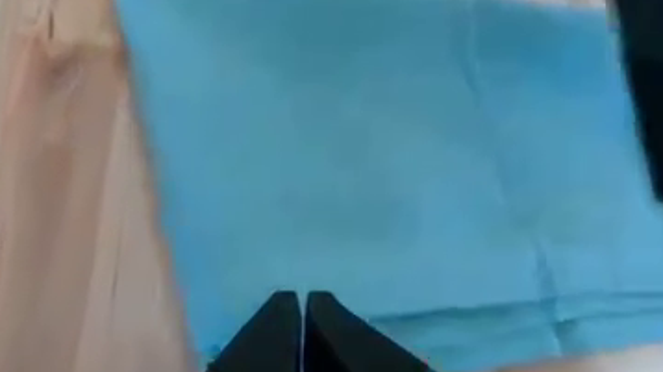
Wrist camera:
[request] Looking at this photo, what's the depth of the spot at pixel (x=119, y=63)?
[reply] About 15.5 cm
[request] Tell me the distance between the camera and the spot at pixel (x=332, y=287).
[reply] About 15.7 cm
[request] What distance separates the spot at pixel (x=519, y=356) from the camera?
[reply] About 17.7 cm
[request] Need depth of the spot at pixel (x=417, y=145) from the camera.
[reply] About 18.9 cm
